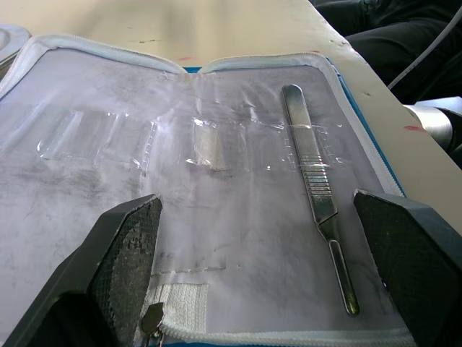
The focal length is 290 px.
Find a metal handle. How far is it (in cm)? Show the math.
Location: (351, 306)
Edges: (333, 240), (354, 315)
Size in pixels = √((354 − 333)² + (315 − 240)²) = 78 px
Real size ≈ 2.2 cm
Distance from the camera = focal length × real size / size in pixels = 290 × 2.2 / 78 = 8.2 cm
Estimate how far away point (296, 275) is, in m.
0.083
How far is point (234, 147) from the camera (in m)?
0.122
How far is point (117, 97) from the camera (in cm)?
14.8
